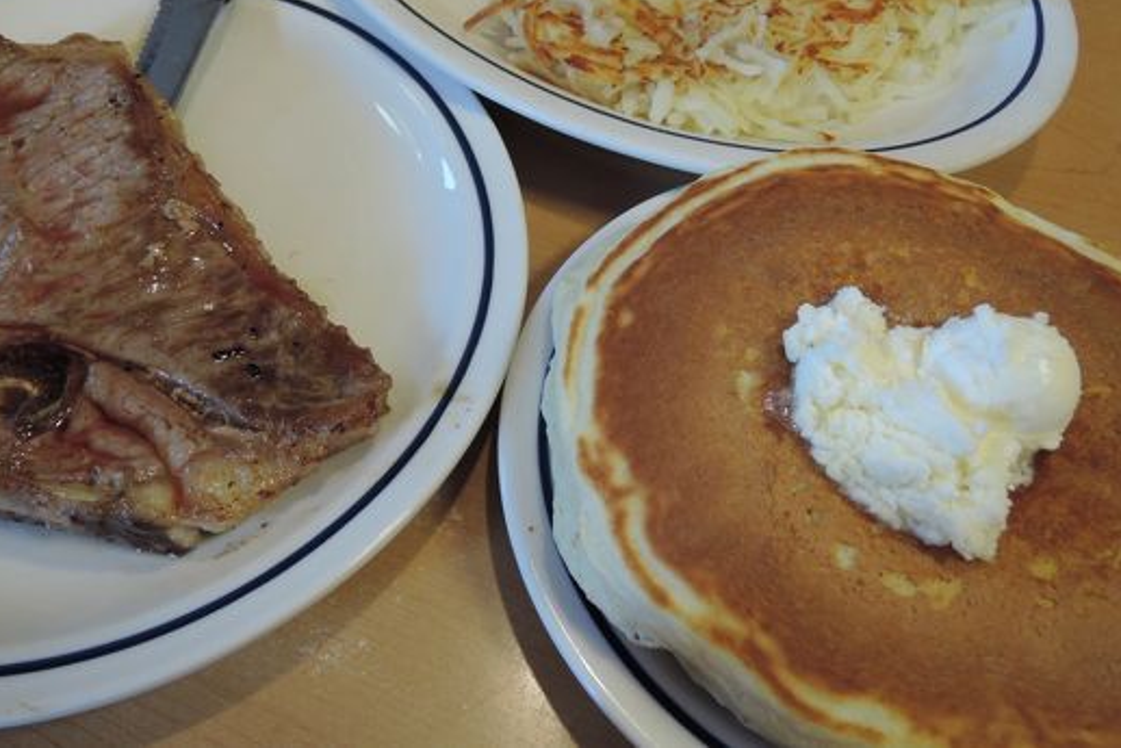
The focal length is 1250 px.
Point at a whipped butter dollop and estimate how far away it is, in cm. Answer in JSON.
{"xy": [931, 413], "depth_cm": 21.7}
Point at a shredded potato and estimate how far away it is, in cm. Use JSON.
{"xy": [764, 9], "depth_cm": 33.5}
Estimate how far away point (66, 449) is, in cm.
23.9
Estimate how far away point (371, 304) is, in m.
0.278
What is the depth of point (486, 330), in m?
0.259
